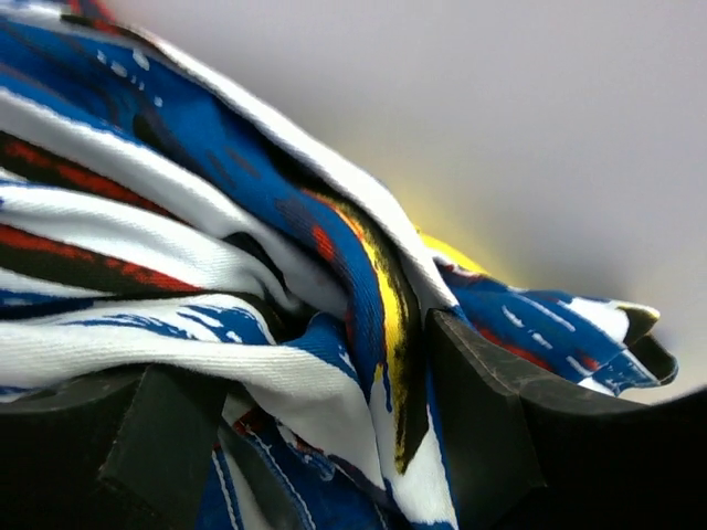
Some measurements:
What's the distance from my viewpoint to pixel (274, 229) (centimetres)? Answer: Approx. 12.5 cm.
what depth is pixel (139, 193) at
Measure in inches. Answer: Approx. 4.6 in.
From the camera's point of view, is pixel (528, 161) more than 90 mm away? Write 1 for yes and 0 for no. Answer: 1
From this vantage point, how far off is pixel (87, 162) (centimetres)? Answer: Approx. 11.1 cm.
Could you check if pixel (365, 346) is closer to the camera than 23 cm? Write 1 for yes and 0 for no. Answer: 1
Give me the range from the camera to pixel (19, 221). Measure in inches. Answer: Approx. 3.9 in.
